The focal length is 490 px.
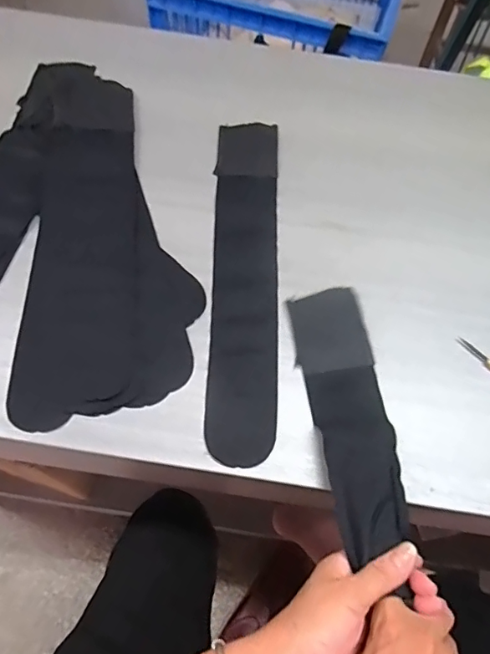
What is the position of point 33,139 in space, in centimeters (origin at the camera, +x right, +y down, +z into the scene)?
(-25.2, -22.3, 57.8)

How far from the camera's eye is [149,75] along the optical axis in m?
0.651

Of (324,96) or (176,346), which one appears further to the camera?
(324,96)

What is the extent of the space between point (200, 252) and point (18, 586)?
2.882ft

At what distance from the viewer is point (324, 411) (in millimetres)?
461

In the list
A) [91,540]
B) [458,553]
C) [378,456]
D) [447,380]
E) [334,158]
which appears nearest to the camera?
[378,456]

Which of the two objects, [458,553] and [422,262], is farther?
[458,553]

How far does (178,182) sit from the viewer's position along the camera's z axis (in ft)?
1.886

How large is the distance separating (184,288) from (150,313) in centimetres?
4.8

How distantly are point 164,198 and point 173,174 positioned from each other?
0.119ft

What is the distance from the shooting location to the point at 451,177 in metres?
0.610

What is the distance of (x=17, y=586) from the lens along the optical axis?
3.292 ft

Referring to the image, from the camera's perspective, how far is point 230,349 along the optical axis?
48.4 cm

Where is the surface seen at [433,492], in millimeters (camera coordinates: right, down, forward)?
(167, 147, 432)

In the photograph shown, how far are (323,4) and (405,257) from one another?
4.144 ft

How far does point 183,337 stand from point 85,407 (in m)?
0.113

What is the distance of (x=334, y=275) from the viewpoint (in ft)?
1.736

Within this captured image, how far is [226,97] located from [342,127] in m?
0.156

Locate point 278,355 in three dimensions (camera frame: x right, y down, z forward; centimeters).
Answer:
(3.4, 2.8, 48.4)

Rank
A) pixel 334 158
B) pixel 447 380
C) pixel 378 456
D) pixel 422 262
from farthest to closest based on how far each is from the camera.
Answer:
pixel 334 158
pixel 422 262
pixel 447 380
pixel 378 456

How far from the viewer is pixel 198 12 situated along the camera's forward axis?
3.947 feet

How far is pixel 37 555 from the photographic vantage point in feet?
3.385
